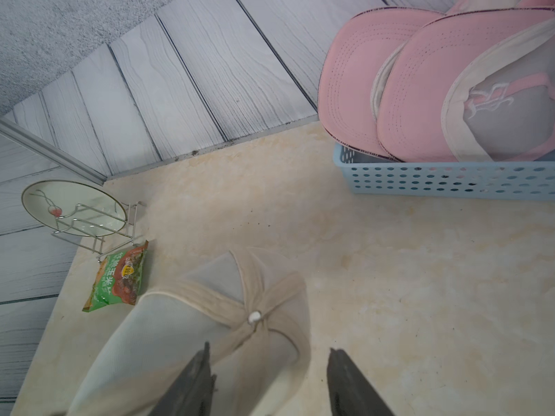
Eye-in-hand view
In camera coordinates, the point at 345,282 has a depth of 32 cm.
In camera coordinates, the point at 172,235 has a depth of 50 cm.
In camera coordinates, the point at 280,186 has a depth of 44 cm.
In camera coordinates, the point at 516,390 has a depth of 22 cm.
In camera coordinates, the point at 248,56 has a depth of 41 cm.
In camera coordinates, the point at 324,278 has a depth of 34 cm.
